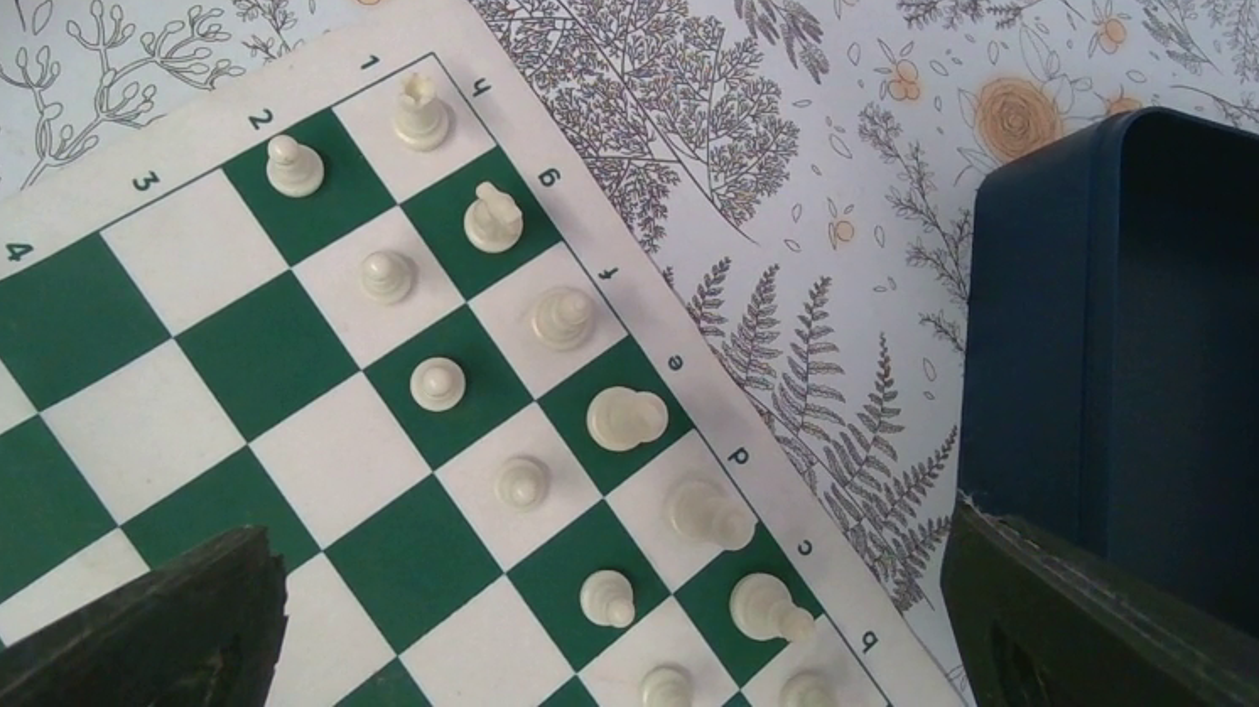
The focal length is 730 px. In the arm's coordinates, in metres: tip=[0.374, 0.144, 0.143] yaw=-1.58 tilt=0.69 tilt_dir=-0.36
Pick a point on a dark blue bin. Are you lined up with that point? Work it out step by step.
Dark blue bin: at (1145, 368)
Spot straight below the gripper: (519, 503)
Error right in the image ≈ 0.244 m
Error up in the image ≈ 0.046 m
Image right, in the arm's axes = (cos(yaw), sin(yaw)) = (cos(-1.58), sin(-1.58)) = (-0.009, -1.000)
Image up, in the arm's axes = (-sin(yaw), cos(yaw)) = (1.000, -0.009)
Move = error right * image right + error up * image up = 0.244 * (-0.009, -1.000) + 0.046 * (1.000, -0.009) = (0.044, -0.244) m
Target = tip + move = (0.374, 0.144) + (0.044, -0.244) = (0.418, -0.100) m
Length of the move = sqrt(0.044^2 + (-0.244)^2) = 0.248 m
Lined up (within 0.02 m)? 0.248 >= 0.02, so no
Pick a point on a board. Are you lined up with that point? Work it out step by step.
Board: at (156, 361)
Spot straight below the gripper: (519, 503)
Error right in the image ≈ -0.102 m
Error up in the image ≈ 0.040 m
Image right, in the arm's axes = (cos(yaw), sin(yaw)) = (cos(-1.58), sin(-1.58)) = (-0.009, -1.000)
Image up, in the arm's axes = (-sin(yaw), cos(yaw)) = (1.000, -0.009)
Move = error right * image right + error up * image up = -0.102 * (-0.009, -1.000) + 0.040 * (1.000, -0.009) = (0.041, 0.102) m
Target = tip + move = (0.374, 0.144) + (0.041, 0.102) = (0.415, 0.246) m
Length of the move = sqrt(0.041^2 + 0.102^2) = 0.110 m
Lined up (within 0.02 m)? 0.110 >= 0.02, so no
